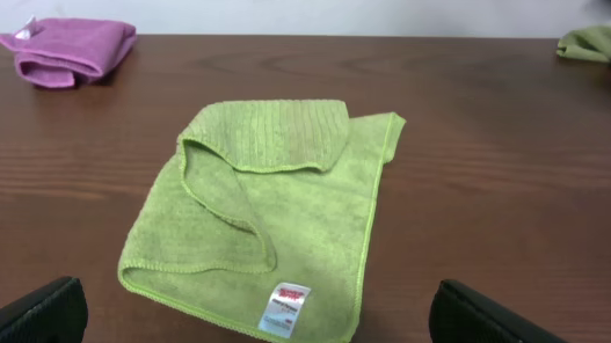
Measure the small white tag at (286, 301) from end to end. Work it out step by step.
Real size ≈ 3.6 cm
Opposite edges: (273, 332), (294, 284)
Size in pixels = √((294 − 273)² + (332 − 284)²) = 52 px
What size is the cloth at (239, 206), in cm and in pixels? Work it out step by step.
Real size ≈ 17.5 cm
Opposite edges: (153, 186), (369, 236)
Size in pixels = √((369 − 153)² + (236 − 186)²) = 222 px
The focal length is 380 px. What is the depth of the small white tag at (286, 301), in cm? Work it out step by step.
Distance = focal length × real size ÷ size in pixels = 380 × 3.6 ÷ 52 = 26.3 cm
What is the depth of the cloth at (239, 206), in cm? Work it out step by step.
Distance = focal length × real size ÷ size in pixels = 380 × 17.5 ÷ 222 = 30.0 cm
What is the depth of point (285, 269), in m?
0.270
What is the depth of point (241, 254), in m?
0.277
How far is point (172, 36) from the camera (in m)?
0.580
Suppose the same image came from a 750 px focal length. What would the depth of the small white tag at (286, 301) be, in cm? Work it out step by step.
Distance = focal length × real size ÷ size in pixels = 750 × 3.6 ÷ 52 = 51.9 cm
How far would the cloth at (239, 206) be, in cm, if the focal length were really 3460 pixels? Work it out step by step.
Distance = focal length × real size ÷ size in pixels = 3460 × 17.5 ÷ 222 = 272.7 cm
